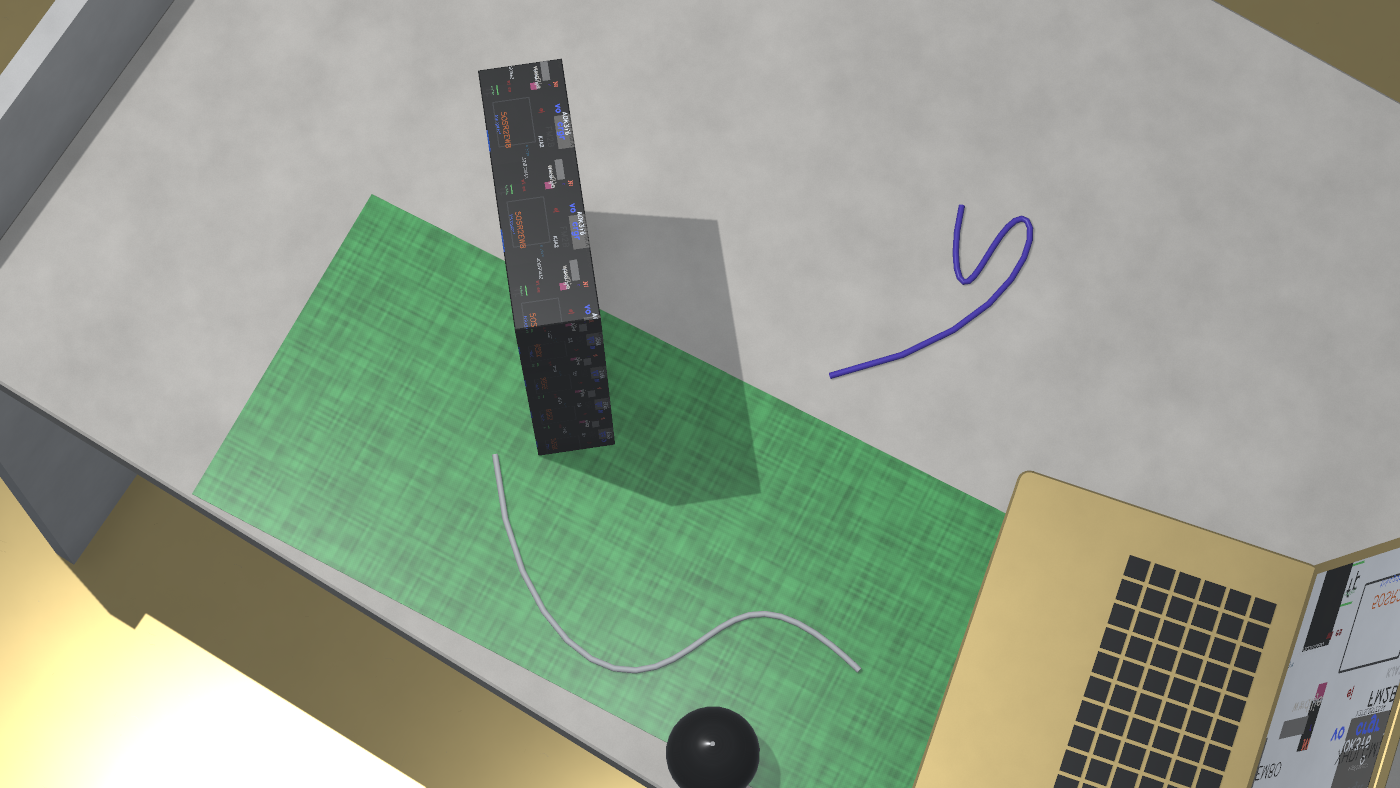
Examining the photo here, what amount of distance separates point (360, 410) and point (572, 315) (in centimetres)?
33.7

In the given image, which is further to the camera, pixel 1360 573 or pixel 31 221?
pixel 31 221

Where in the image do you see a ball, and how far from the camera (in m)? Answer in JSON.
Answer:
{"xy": [712, 750], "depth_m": 2.384}

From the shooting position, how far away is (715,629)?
8.118 feet

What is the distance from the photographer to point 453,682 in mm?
3114

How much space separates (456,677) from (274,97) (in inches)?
27.88

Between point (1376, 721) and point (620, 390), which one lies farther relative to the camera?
point (620, 390)

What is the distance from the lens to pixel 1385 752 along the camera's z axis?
223.6 centimetres

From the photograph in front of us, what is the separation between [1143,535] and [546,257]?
518 mm

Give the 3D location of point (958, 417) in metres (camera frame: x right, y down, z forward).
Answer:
(0.191, 0.017, 2.527)

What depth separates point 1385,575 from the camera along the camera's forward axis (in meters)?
2.351

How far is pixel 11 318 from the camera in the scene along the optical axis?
255.7 cm

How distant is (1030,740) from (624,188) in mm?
518

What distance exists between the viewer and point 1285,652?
2459mm

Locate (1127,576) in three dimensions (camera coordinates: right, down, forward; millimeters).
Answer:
(310, 132, 2476)

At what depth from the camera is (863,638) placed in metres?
2.476

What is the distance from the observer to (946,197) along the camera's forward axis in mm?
2580

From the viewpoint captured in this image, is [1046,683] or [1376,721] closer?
[1376,721]
